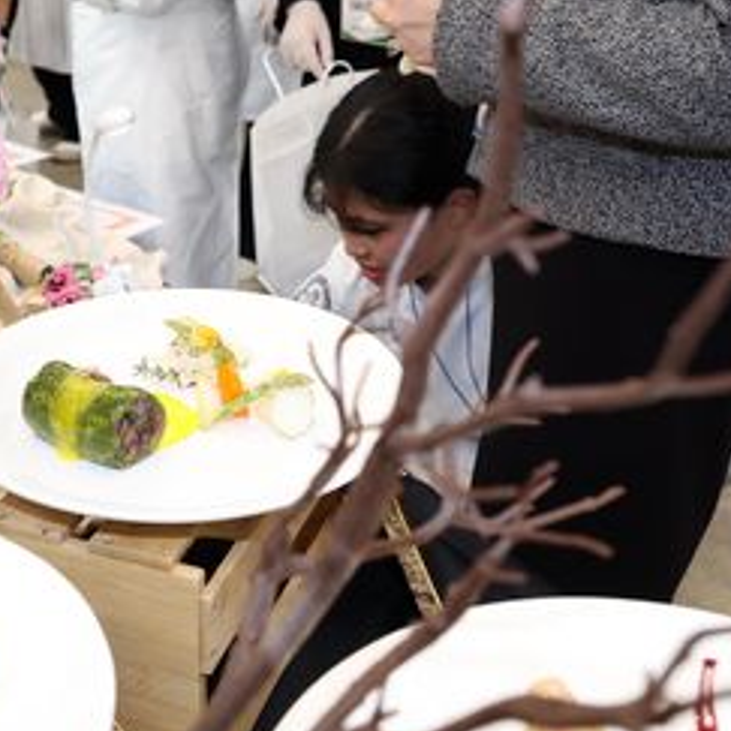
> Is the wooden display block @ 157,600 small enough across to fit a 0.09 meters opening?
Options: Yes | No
No
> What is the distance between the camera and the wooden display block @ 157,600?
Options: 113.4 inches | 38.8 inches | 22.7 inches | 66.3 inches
38.8 inches
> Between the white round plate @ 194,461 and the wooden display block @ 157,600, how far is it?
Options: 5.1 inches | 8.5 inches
5.1 inches
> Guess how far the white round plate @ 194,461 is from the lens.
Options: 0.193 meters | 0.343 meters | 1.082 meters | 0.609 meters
1.082 meters
